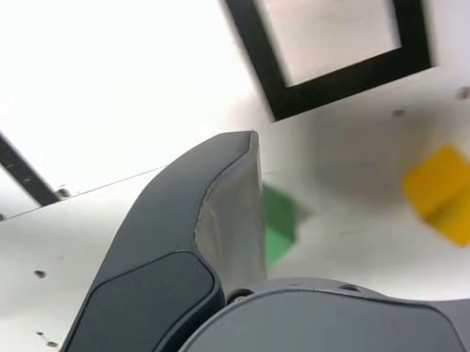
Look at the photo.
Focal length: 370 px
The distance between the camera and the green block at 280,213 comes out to 24.4 centimeters.
